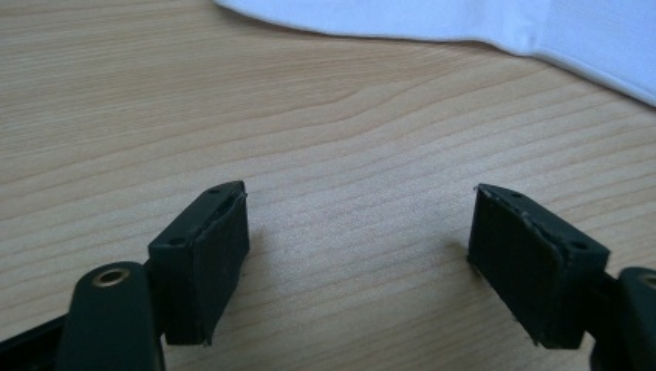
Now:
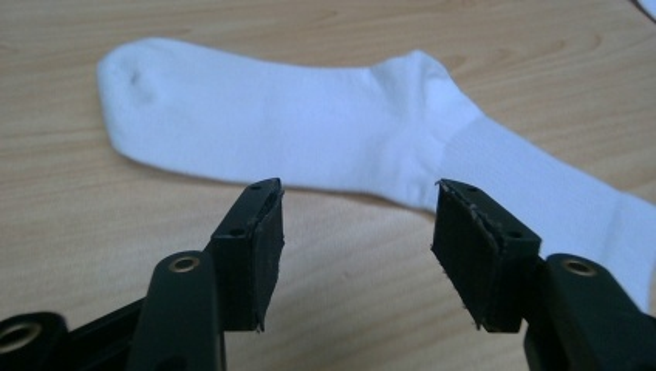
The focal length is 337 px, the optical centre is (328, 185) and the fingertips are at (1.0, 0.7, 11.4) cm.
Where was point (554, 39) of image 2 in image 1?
out of view
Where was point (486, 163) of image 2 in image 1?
[599, 14]
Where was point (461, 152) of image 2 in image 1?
[569, 5]
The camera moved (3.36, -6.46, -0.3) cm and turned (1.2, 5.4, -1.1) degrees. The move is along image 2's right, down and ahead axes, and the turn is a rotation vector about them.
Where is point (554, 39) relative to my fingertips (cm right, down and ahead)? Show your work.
Match in image 1: out of view, so can't triangulate
Depth by eye ≈ 24.0 cm
Right of the camera ≈ 16.3 cm
Down from the camera ≈ -10.6 cm
Offset = (right, down, depth) - fingertips = (16.3, -10.6, 24.0) - (1.0, 0.7, 11.4) = (15.3, -11.3, 12.6) cm
Between the fingers? no
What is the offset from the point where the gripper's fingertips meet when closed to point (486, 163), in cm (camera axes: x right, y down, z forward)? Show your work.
Match in image 1: (599, 14)
Lens distortion: small
With the camera's turn undone = (599, 14) rotated by (-1.2, -5.4, 1.1) degrees = (551, 38)
Shift in y = 38 - 163 = -125 px
Pixels from centre = 38 - 185 = -147 px
Depth = (focal length · move down - pixels from centre · move ahead) / shift = (337 · (-6.46) - (-147) · (-0.3)) / (-125) = (-2177.02 - 44.1) / (-125) = -2221.12 / (-125) = 17.8 cm
Right of the camera = (x - centre x) · depth / focal length = (486 - 328) · 17.8 / 337 = 8.3 cm
Down from the camera = (y - centre y) · depth / focal length = (163 - 185) · 17.8 / 337 = -1.2 cm
Offset = (right, down, depth) - fingertips = (8.3, -1.2, 17.8) - (1.0, 0.7, 11.4) = (7.3, -1.9, 6.4) cm
Between the fingers? no
